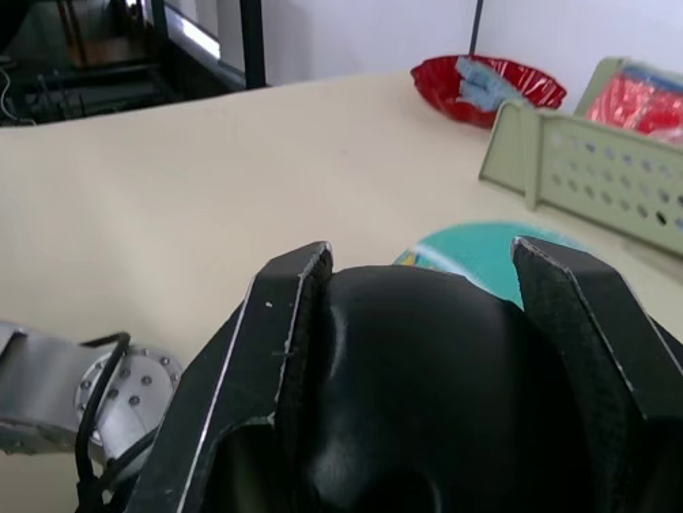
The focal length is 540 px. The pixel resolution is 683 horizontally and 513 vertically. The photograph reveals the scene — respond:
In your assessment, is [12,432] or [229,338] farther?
[12,432]

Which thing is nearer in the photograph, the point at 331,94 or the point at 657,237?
the point at 657,237

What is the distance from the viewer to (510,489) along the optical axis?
0.061m

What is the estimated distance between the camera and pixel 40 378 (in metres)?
0.295

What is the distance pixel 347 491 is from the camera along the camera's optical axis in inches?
2.41

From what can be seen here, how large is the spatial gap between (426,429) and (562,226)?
557 mm

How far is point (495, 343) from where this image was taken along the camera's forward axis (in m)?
0.073

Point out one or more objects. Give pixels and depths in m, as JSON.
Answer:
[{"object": "black handle", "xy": [418, 407], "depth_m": 0.065}]

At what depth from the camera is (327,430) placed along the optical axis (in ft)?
0.214

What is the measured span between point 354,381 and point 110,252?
50.8cm

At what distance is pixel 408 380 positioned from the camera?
0.067 meters

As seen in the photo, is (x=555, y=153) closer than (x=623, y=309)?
No

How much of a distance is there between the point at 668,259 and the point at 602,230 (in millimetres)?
71

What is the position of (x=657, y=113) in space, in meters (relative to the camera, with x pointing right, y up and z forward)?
(0.395, 0.178, 0.623)

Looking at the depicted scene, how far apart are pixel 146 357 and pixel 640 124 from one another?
2.056ft

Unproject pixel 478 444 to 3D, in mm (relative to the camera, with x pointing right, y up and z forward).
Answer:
(16, -22, 63)

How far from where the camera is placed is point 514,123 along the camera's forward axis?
0.571 m

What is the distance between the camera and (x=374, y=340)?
0.070m
